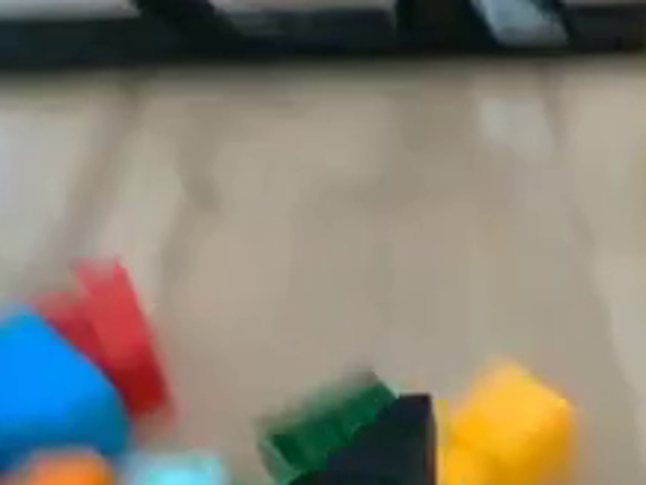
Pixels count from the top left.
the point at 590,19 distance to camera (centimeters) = 62.1
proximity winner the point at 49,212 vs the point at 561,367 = point at 561,367
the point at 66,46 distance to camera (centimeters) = 63.9
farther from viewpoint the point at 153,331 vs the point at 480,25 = point at 480,25
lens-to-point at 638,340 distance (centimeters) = 38.7
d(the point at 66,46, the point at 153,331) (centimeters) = 27.6
